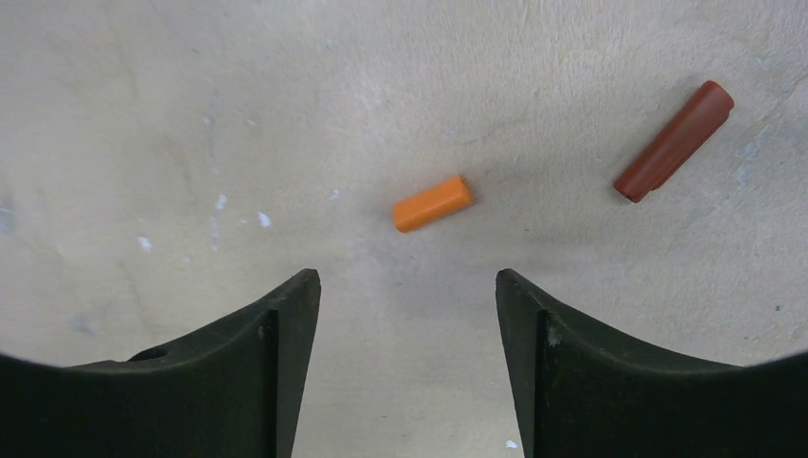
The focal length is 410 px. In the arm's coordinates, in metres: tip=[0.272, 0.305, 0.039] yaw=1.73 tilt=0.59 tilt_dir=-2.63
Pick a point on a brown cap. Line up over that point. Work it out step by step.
Brown cap: pixel (702, 114)
Where the gripper would land: (423, 249)
Offset right in the picture ≈ 0.091 m
Offset up in the picture ≈ 0.057 m
Picture right, in the arm's axes = (cos(yaw), sin(yaw)) = (cos(1.73), sin(1.73)) = (-0.159, 0.987)
Picture up, in the arm's axes = (-sin(yaw), cos(yaw)) = (-0.987, -0.159)
Move = offset right · picture right + offset up · picture up = 0.091 · (-0.159, 0.987) + 0.057 · (-0.987, -0.159) = (-0.071, 0.081) m
New position = tip + move = (0.272, 0.305) + (-0.071, 0.081) = (0.201, 0.386) m
Distance to move = √((-0.071)² + 0.081²) = 0.108 m
Already lined up (within 0.02 m)? 0.108 ≥ 0.02, so no
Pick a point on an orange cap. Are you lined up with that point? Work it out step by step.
Orange cap: pixel (435, 202)
Where the gripper would land: (423, 249)
Offset right in the picture ≈ 0.007 m
Offset up in the picture ≈ 0.023 m
Picture right, in the arm's axes = (cos(yaw), sin(yaw)) = (cos(1.73), sin(1.73)) = (-0.159, 0.987)
Picture up, in the arm's axes = (-sin(yaw), cos(yaw)) = (-0.987, -0.159)
Move = offset right · picture right + offset up · picture up = 0.007 · (-0.159, 0.987) + 0.023 · (-0.987, -0.159) = (-0.024, 0.003) m
New position = tip + move = (0.272, 0.305) + (-0.024, 0.003) = (0.248, 0.308) m
Distance to move = √((-0.024)² + 0.003²) = 0.024 m
Lined up (within 0.02 m)? 0.024 ≥ 0.02, so no
